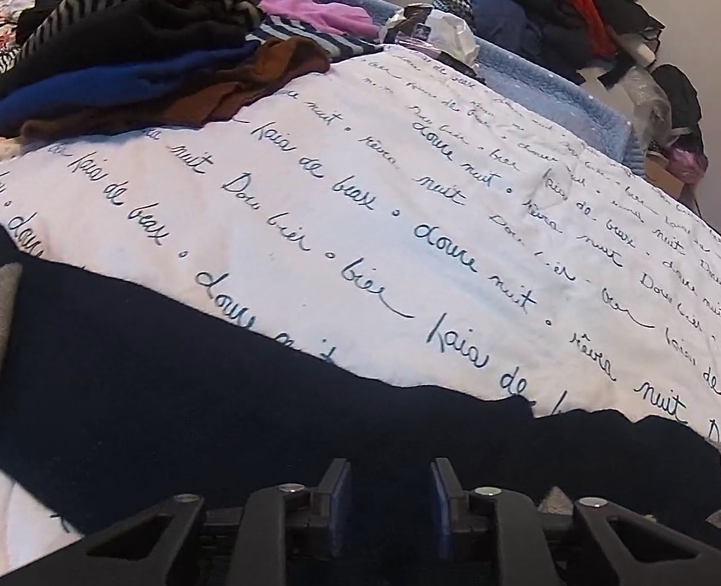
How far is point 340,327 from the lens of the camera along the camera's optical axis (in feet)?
0.840

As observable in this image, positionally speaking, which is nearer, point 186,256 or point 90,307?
point 90,307

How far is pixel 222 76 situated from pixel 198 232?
20.8 centimetres

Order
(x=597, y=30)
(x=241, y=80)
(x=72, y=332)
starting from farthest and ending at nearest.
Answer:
(x=597, y=30) > (x=241, y=80) > (x=72, y=332)

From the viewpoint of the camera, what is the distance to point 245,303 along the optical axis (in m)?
0.253

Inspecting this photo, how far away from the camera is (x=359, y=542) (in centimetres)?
17.3

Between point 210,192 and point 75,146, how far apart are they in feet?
0.447

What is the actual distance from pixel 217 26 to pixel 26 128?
19.8 centimetres

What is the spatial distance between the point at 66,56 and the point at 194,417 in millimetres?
347

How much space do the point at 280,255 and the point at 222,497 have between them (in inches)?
5.87

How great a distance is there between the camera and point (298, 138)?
374 millimetres

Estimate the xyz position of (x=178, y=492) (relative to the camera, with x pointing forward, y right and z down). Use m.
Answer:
(0.171, -0.074, 0.077)

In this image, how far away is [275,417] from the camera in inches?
8.07

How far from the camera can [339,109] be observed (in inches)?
16.73

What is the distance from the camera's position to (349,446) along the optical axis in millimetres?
203

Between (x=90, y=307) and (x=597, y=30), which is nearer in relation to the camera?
(x=90, y=307)

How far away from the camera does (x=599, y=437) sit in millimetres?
231

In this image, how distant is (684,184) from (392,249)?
2006 millimetres

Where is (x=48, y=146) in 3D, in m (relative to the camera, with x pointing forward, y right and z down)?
(0.328, -0.259, -0.131)

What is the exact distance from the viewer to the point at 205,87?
0.389 metres

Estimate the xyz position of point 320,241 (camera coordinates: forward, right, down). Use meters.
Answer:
(0.301, -0.025, -0.033)

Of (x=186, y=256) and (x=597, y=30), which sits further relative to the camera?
(x=597, y=30)

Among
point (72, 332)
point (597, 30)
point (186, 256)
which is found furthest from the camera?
point (597, 30)
